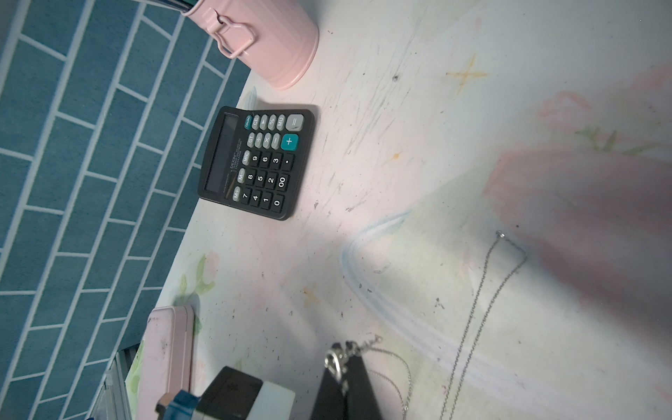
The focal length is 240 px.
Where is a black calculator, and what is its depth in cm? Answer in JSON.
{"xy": [257, 147], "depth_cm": 28.5}
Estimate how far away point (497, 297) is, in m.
0.15
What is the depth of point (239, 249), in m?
0.31
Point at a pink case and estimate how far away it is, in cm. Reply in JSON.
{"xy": [267, 32], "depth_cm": 24.5}
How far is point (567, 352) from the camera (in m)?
0.13
